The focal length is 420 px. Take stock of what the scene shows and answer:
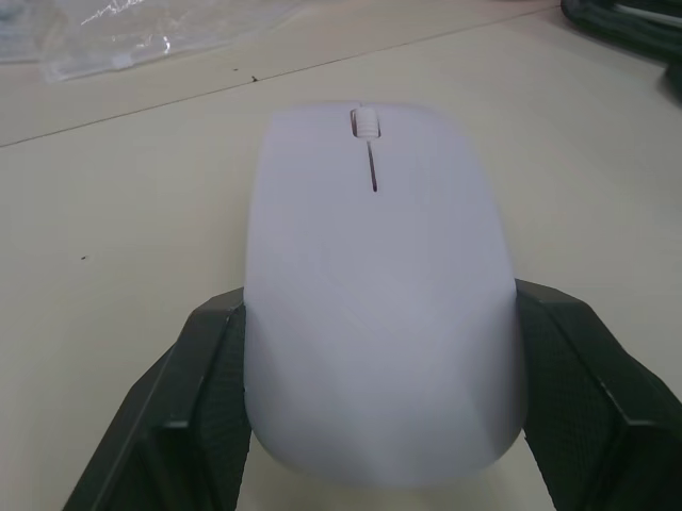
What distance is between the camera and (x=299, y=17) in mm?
342

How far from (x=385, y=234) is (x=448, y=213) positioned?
16 millimetres

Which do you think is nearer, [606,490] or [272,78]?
[606,490]

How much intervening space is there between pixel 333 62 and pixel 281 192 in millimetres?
222

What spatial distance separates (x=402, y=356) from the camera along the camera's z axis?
7.6 centimetres

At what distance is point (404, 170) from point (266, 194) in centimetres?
3.3

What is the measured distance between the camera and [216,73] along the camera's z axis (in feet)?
0.894

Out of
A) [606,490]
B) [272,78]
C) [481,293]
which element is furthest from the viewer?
[272,78]

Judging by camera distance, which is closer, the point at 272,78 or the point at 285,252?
the point at 285,252

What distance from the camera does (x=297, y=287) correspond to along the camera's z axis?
0.272 ft

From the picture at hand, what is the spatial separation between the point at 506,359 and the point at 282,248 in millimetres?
49

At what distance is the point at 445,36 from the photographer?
1.060 feet

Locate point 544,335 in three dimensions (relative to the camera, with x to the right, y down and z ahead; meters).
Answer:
(0.036, 0.014, 0.073)

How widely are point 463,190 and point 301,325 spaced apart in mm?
50

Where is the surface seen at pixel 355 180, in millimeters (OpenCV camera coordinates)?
(3, -17, 99)

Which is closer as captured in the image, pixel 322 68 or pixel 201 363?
pixel 201 363

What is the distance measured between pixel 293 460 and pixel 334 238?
1.69 inches

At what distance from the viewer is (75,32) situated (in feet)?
0.988

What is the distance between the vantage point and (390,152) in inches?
4.15

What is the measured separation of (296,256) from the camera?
0.087 m

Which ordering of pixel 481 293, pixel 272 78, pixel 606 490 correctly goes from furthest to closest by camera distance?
1. pixel 272 78
2. pixel 481 293
3. pixel 606 490

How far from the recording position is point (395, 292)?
0.267 feet

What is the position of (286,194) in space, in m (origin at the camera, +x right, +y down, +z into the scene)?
(-0.013, -0.014, 0.096)
